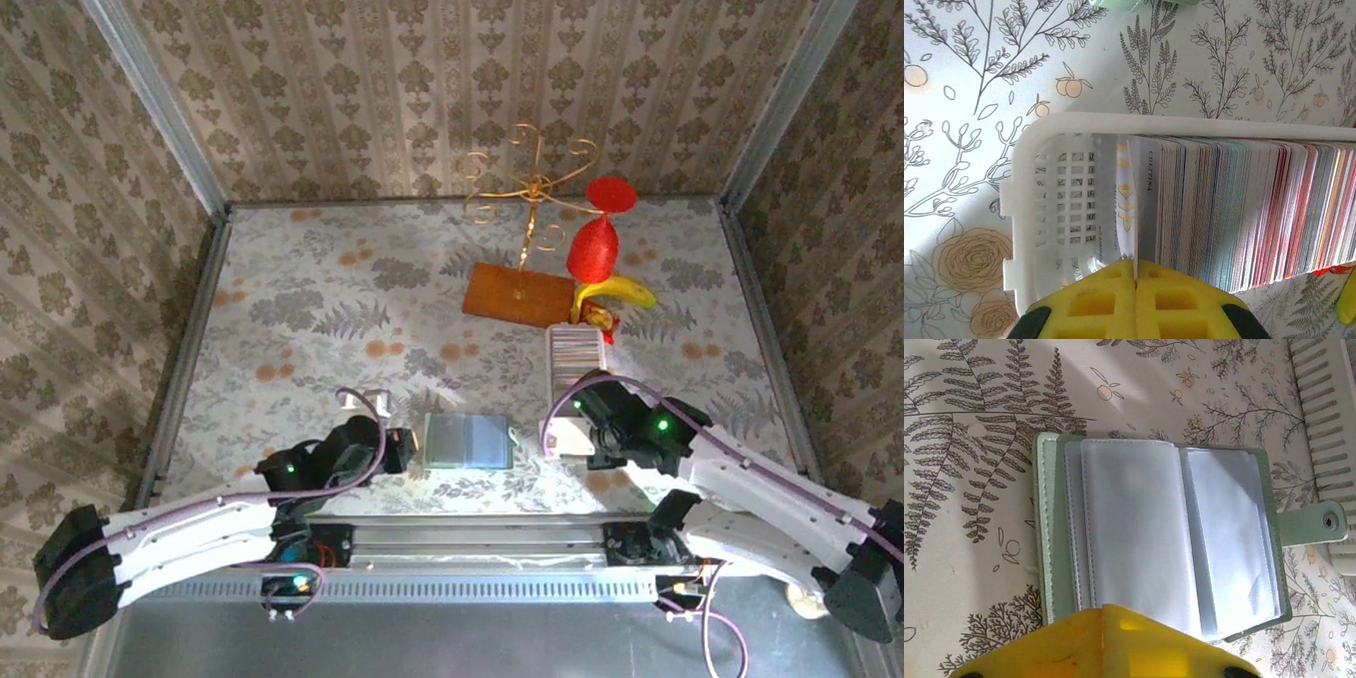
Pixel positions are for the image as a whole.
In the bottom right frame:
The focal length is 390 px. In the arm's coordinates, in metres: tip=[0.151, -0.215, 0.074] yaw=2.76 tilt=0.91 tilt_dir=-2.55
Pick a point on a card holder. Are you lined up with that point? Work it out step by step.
Card holder: pixel (1162, 533)
Spot straight below the gripper: (1005, 614)
Error right in the image: about 0.065 m
Error up in the image: about 0.031 m
Image right, in the arm's axes = (cos(yaw), sin(yaw)) = (cos(2.76), sin(2.76)) = (-0.928, 0.372)
Image up, in the arm's axes = (-sin(yaw), cos(yaw)) = (-0.372, -0.928)
Move = error right * image right + error up * image up = 0.065 * (-0.928, 0.372) + 0.031 * (-0.372, -0.928) = (-0.072, -0.005) m
Target = tip + move = (0.151, -0.215) + (-0.072, -0.005) = (0.079, -0.220) m
Length of the move = sqrt((-0.072)^2 + (-0.005)^2) = 0.072 m
Lined up (within 0.02 m)? 0.072 >= 0.02, so no
